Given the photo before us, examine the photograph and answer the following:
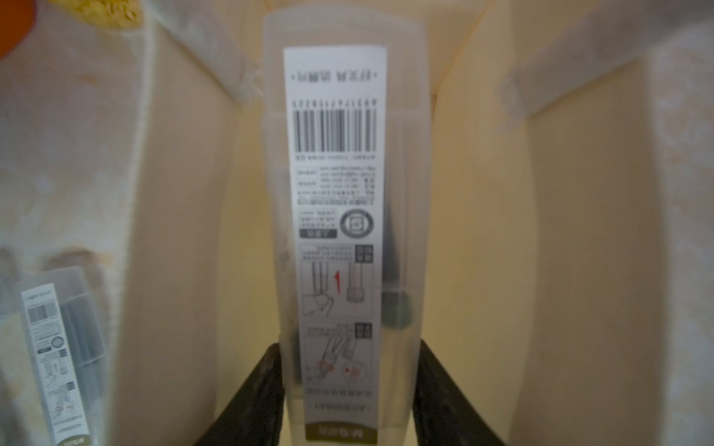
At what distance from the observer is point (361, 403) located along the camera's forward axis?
3.15 inches

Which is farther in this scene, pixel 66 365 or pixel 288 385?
pixel 66 365

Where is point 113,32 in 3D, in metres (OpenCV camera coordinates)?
(-0.187, -0.136, 0.198)

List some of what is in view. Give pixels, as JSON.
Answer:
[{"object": "canvas bag", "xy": [482, 231]}]

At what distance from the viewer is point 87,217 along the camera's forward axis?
19.8 cm

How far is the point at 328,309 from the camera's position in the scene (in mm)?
77

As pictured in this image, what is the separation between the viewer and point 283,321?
80 mm

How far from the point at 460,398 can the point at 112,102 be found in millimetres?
290

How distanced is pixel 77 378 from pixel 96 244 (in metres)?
0.089

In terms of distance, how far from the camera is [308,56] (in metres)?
0.065

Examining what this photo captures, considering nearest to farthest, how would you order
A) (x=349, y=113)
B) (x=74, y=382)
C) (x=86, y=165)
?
(x=349, y=113) < (x=74, y=382) < (x=86, y=165)

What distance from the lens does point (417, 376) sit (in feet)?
0.278

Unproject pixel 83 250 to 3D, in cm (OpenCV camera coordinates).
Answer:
(-21.0, 2.5, 19.7)

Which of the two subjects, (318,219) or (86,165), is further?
(86,165)

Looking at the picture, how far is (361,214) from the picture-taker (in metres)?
0.072

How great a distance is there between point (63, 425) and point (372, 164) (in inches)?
10.80

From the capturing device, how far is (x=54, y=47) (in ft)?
0.665

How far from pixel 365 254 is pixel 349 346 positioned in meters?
0.029
